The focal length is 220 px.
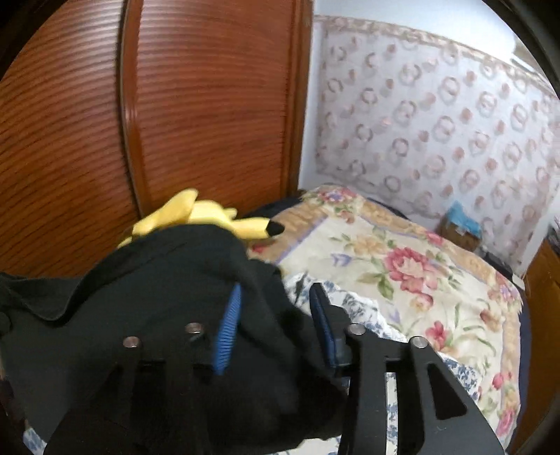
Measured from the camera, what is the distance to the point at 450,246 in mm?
831

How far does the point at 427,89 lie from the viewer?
3.311 feet

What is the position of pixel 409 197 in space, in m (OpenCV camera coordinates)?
(1.097, -0.281, 1.501)

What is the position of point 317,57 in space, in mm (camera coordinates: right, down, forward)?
(377, -1527, 1403)

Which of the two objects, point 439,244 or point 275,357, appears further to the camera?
point 439,244

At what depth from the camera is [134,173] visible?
1.629 ft

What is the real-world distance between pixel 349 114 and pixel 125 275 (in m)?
1.872

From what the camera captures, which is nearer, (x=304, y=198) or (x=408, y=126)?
(x=304, y=198)

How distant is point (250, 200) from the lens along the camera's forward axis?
949mm

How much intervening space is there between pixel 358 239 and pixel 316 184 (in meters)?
1.302

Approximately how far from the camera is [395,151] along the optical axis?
1.420 metres

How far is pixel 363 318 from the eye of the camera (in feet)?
1.493

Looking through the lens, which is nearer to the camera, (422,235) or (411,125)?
(422,235)

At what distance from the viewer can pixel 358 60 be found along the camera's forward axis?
121.9cm

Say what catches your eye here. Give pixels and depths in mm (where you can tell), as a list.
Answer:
- blue-print sheet [368, 312]: 477 mm
- floral quilt [403, 266]: 745 mm
- dark garment [168, 315]

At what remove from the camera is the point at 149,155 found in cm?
51.3

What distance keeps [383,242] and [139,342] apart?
3.149 feet

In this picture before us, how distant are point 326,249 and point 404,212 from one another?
1.222 metres
